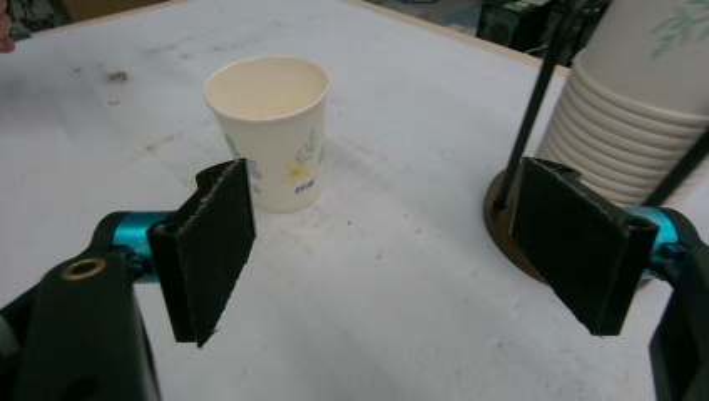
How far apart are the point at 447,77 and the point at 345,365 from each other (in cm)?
31.0

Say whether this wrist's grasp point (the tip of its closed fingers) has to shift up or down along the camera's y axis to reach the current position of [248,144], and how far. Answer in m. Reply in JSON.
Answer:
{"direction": "up", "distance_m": 0.038}

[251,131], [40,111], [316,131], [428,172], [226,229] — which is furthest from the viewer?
[40,111]

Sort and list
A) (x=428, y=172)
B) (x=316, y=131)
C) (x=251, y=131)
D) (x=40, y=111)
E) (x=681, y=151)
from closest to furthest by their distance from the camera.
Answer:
(x=681, y=151) → (x=251, y=131) → (x=316, y=131) → (x=428, y=172) → (x=40, y=111)

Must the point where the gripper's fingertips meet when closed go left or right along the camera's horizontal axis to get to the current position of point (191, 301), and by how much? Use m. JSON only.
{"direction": "left", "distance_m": 0.041}

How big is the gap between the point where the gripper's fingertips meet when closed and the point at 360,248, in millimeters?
115

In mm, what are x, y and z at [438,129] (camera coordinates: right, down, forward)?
(73, -61, 314)

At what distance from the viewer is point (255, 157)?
20.9 centimetres

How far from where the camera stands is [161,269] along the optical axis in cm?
7.0

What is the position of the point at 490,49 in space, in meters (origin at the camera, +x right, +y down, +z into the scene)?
(0.163, -0.180, 0.432)

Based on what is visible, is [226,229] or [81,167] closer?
[226,229]

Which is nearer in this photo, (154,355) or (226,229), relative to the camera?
(226,229)

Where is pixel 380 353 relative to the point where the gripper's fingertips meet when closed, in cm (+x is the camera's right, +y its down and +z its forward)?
(0.4, 6.9, 6.7)

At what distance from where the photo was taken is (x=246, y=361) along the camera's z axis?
176 mm

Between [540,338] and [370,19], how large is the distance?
45.5cm

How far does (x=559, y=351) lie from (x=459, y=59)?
13.07 inches

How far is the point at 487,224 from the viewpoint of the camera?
0.770 ft

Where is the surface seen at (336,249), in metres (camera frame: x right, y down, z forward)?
(-0.010, 0.031, 0.223)

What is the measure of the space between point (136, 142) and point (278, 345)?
0.22 metres

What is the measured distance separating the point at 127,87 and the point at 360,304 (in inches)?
13.08

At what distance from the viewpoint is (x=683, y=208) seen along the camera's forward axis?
250mm

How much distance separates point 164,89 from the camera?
361 millimetres

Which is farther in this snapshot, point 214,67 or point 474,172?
point 214,67

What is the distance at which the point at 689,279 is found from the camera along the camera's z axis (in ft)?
0.21

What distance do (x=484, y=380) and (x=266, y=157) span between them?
16.1 cm

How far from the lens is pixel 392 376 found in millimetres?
172

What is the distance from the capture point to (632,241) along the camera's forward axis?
67 millimetres
